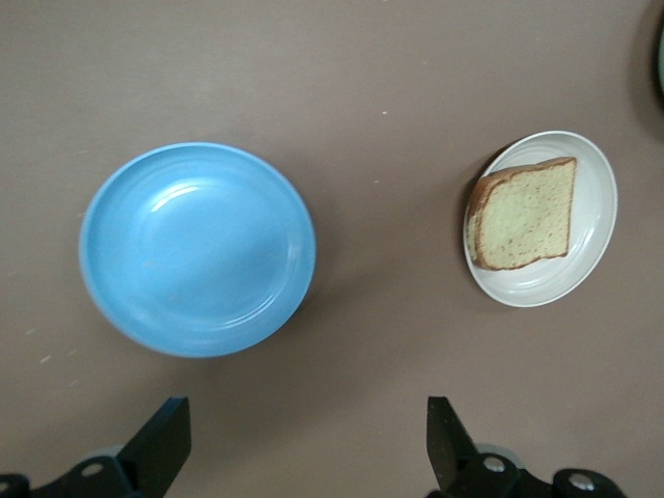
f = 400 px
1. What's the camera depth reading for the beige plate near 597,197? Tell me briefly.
Around 455 mm.
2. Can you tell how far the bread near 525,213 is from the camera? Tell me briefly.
Maybe 424 mm.
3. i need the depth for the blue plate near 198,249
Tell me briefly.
Maybe 372 mm.
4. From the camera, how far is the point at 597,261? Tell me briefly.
Estimated at 469 mm.
